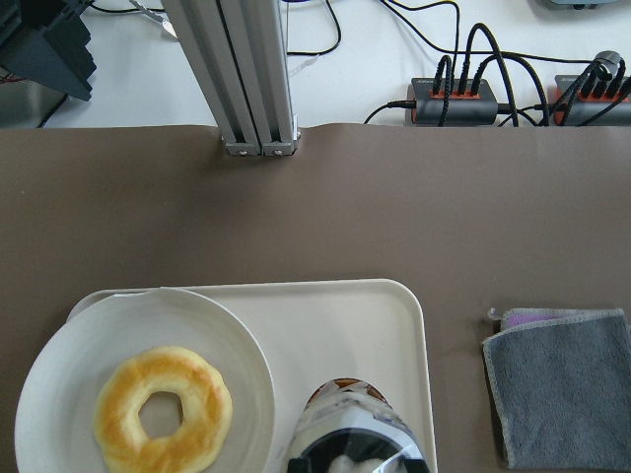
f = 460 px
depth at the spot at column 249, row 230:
41.9 centimeters
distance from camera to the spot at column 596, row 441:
36.5 centimeters
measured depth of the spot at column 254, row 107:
35.4 centimeters
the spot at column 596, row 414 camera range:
37.0 centimeters
